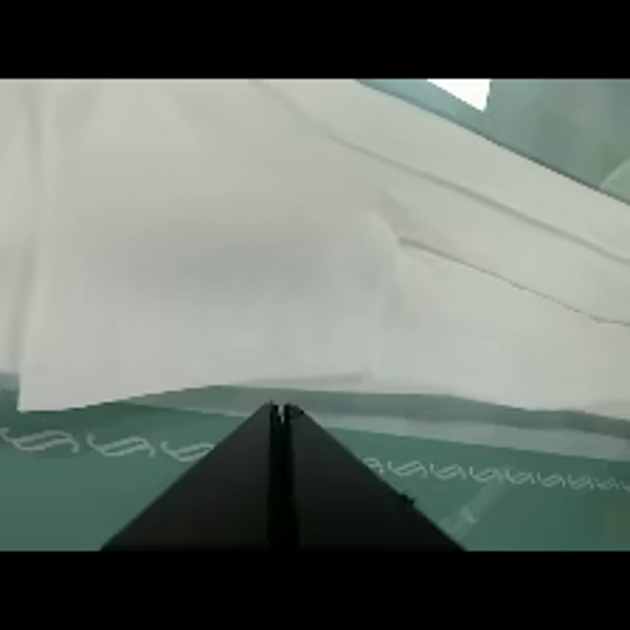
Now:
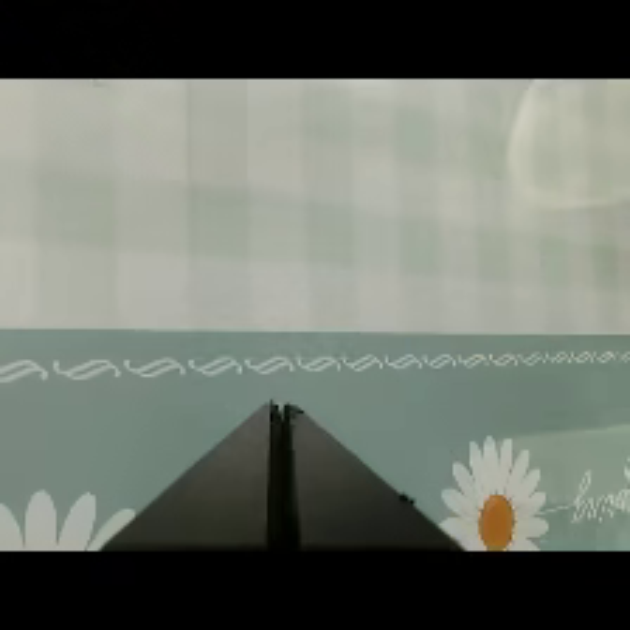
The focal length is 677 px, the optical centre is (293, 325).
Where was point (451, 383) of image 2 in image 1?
[530, 504]
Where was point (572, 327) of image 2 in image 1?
out of view
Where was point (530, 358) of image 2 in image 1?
[608, 486]
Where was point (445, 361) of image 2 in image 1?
[528, 480]
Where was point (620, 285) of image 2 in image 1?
out of view
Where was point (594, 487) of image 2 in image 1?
out of view
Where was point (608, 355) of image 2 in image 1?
out of view
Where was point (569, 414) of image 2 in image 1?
out of view
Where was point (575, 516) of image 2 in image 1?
out of view
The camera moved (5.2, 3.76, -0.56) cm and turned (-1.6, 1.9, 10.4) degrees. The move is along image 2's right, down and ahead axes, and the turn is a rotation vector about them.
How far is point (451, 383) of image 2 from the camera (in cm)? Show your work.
Same point in image 1: (530, 504)
Lens distortion: small
Corrected for the turn = (530, 504) rotated by (1.6, -1.9, -10.4) degrees = (530, 439)
Disparity in x = 530 - 451 = 79 px
Pixels from centre = 530 - 293 = 237 px
Depth = (focal length * move right - pixels from centre * move ahead) / disparity = (677 * 5.2 - 237 * (-0.56)) / 79 = (3520.4 - (-132.72)) / 79 = 3653.12 / 79 = 46.2 cm
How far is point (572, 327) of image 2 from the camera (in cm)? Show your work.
Same point in image 1: out of view, so can't triangulate
Depth by eye ~ 54.9 cm
